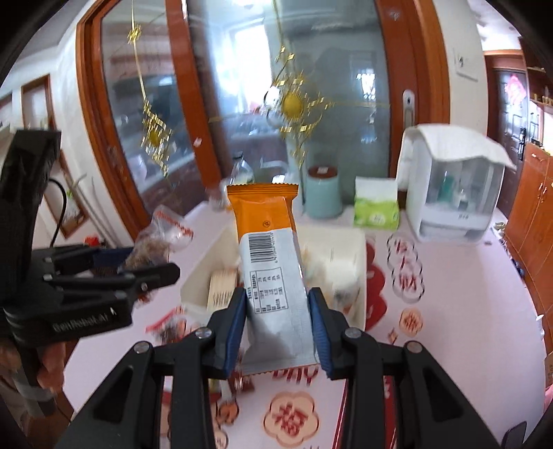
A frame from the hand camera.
Is it accurate to tell a viewer of this photo that the green tissue pack sits on the right side of the bread packet @ (279,318)?
a. no b. yes
b
Going sideways from the left border of the picture to the green tissue pack, would the path cross the bread packet @ (279,318)'s horizontal position?
a. no b. yes
b
Moving straight at a fixed speed, which of the green tissue pack or the bread packet @ (279,318) would take the camera more seconds to touch?
a. the green tissue pack b. the bread packet
a
